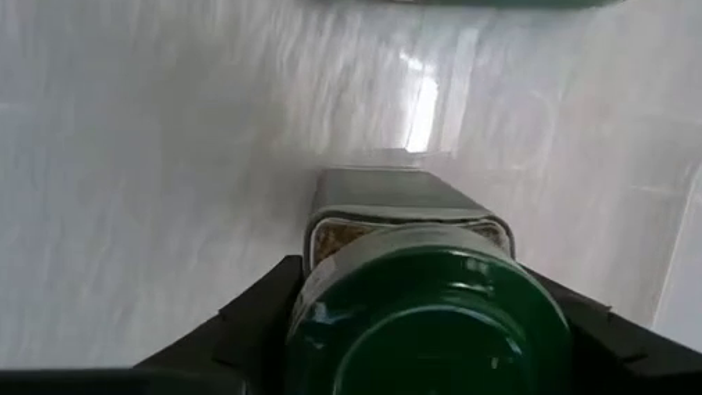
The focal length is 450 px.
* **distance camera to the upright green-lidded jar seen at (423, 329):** 6.5 centimeters
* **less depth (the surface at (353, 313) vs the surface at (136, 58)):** the surface at (353, 313)
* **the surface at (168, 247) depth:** 17.0 centimeters
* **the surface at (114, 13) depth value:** 15.8 centimeters
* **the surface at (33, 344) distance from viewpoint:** 16.9 centimeters
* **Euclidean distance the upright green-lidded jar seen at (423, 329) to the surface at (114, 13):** 15.7 centimeters
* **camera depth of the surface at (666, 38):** 17.9 centimeters
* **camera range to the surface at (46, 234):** 16.5 centimeters
